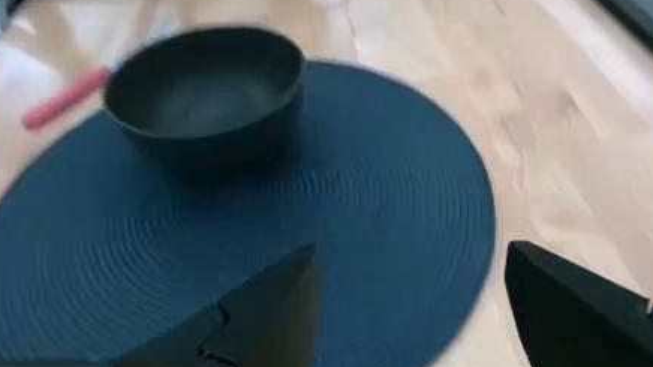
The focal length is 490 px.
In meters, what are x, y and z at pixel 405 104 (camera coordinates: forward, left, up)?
(0.441, -0.073, 0.073)

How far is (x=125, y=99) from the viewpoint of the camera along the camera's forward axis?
0.382m

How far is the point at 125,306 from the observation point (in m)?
0.319

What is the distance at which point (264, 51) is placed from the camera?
1.366 feet

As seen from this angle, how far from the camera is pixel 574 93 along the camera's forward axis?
0.439m

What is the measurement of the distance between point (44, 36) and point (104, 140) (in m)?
0.250

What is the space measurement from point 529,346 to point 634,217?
0.302 meters

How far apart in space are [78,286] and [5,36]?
1.423 ft

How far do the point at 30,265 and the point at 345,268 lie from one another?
8.57 inches

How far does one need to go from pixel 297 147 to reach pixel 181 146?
0.111m

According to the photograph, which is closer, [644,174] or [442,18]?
[644,174]

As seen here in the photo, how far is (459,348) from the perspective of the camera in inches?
10.98

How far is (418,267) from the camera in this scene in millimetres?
316

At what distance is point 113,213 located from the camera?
1.246 feet

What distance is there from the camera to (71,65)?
0.551m

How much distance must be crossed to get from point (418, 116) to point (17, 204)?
1.094ft

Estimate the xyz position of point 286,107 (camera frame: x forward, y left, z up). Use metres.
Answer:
(0.350, 0.027, 0.055)

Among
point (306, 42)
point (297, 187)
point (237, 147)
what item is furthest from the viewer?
point (306, 42)

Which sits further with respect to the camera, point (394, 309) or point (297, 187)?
point (297, 187)

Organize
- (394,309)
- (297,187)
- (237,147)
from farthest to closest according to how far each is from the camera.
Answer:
(297,187)
(237,147)
(394,309)

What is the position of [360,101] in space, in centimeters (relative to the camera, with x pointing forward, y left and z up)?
(45.1, -3.3, 7.7)

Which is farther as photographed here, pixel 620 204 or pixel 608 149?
pixel 608 149

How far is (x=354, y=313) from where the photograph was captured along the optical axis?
0.975ft
